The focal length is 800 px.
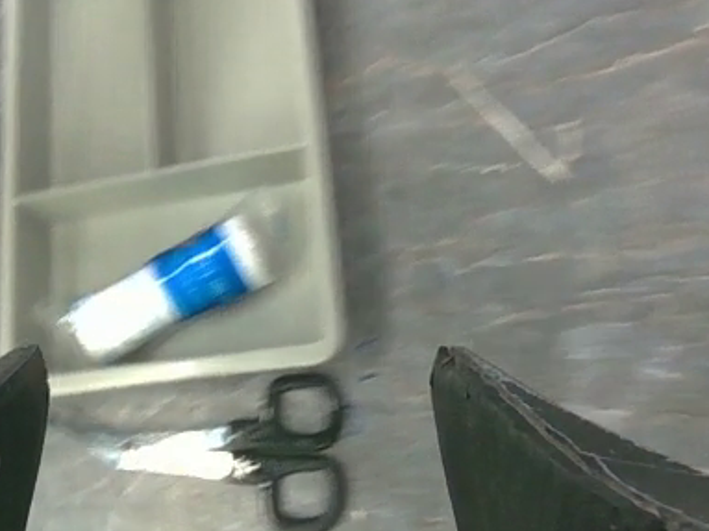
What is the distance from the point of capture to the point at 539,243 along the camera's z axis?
13.09 inches

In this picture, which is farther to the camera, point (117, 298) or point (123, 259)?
point (123, 259)

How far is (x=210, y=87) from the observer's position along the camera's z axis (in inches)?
14.69

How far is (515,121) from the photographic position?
0.35 metres

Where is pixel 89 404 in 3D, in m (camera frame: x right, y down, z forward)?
(-0.117, 0.061, 0.340)

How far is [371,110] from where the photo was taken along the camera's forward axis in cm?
35.9

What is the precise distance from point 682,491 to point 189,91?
1.072 feet

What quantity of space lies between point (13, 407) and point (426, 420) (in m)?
0.22

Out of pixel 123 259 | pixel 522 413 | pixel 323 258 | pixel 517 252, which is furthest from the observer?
pixel 123 259

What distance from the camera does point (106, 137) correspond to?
374mm

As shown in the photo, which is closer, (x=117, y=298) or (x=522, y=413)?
(x=522, y=413)

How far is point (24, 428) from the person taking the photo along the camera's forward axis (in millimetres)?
126

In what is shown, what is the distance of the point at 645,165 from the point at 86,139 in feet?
0.81

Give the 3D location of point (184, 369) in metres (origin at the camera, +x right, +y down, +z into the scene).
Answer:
(-0.066, 0.040, 0.303)

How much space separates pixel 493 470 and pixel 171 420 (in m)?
0.24

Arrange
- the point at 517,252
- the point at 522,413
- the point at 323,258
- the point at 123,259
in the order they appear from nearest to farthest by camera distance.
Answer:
the point at 522,413, the point at 323,258, the point at 517,252, the point at 123,259

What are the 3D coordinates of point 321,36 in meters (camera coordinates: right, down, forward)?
(-0.016, -0.106, 0.373)

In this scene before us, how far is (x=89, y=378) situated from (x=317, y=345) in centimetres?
9.3

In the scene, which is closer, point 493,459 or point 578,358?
point 493,459

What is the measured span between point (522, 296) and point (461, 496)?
20.3 centimetres

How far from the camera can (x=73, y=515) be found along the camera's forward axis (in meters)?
0.33

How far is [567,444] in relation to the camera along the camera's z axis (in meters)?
0.10

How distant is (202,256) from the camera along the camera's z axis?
1.037 feet
